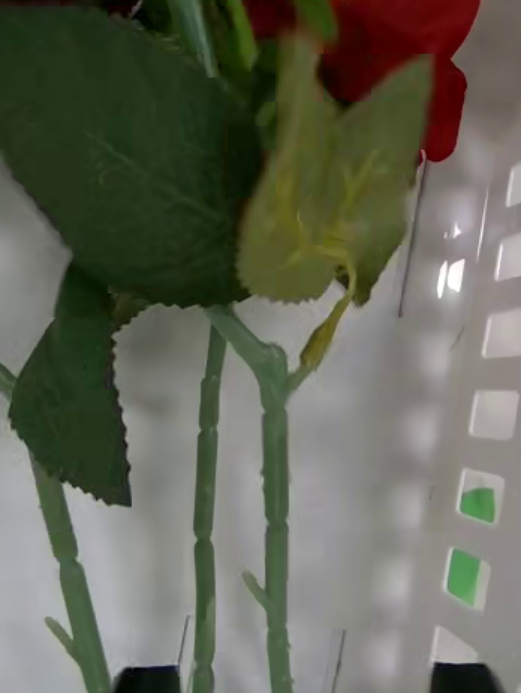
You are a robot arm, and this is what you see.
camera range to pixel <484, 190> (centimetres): 21
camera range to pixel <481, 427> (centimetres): 18
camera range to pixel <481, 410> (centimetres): 18
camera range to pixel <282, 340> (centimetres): 19
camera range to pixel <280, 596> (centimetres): 18
